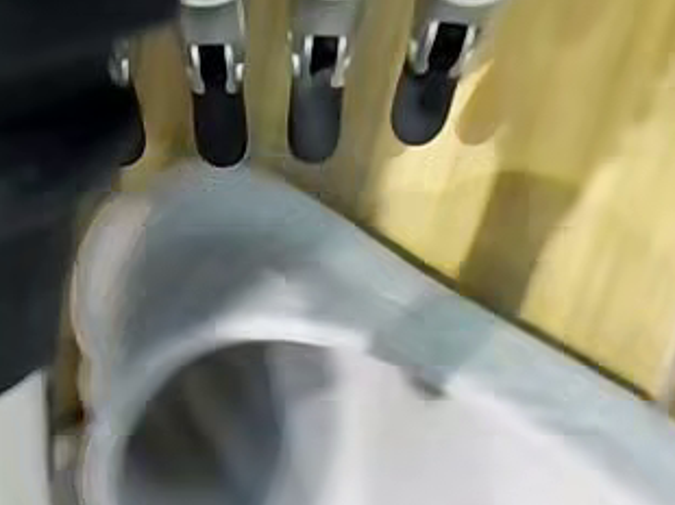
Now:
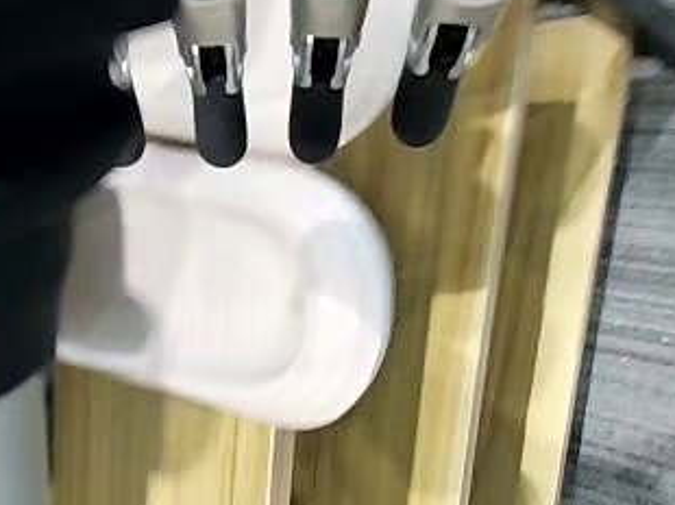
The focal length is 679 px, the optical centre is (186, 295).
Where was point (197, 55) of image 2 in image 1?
on the gripper
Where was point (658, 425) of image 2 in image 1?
out of view
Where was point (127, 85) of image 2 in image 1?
on the gripper
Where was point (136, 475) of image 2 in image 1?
out of view
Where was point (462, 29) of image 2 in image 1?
on the gripper
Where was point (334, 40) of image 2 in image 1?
on the gripper
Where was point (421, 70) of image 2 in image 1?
on the gripper
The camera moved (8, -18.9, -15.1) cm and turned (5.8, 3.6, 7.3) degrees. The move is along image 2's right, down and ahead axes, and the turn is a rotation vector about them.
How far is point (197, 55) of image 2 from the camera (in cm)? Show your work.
Same point in image 1: it moves with the camera, so can't triangulate
Depth ~ 13.2 cm
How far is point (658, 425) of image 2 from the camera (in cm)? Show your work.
Same point in image 1: out of view, so can't triangulate
Depth ~ 55.0 cm
